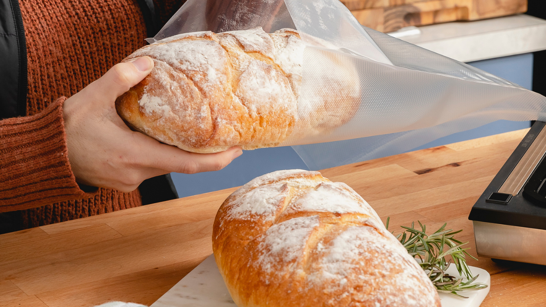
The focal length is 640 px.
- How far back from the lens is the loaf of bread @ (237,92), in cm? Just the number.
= 62.4
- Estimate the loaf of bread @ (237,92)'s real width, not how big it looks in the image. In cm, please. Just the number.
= 11.1
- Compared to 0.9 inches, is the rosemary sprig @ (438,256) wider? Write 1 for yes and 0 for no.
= 1
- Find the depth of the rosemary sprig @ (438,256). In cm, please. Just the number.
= 57.9
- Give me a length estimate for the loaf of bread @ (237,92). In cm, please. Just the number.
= 23.8
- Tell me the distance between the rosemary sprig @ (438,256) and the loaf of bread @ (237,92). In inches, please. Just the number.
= 9.6
